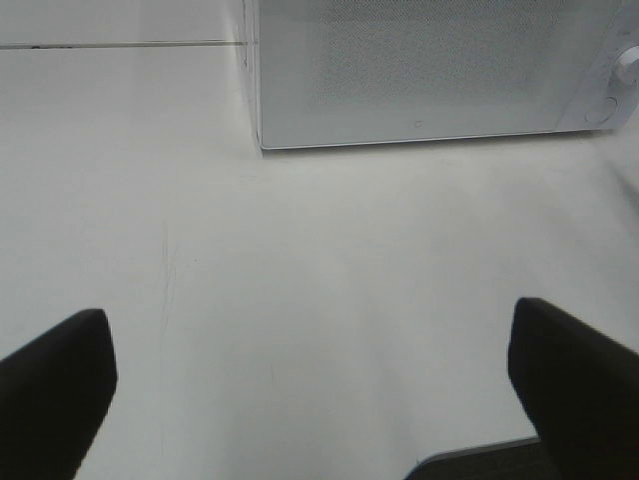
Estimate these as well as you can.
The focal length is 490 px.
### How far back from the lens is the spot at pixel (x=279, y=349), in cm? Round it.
approx. 40cm

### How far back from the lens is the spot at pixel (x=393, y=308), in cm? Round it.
approx. 43cm

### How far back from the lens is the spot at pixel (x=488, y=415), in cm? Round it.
approx. 37cm

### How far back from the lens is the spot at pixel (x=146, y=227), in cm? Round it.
approx. 47cm

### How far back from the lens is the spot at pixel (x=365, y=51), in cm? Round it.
approx. 45cm

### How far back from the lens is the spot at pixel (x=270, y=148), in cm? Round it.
approx. 53cm

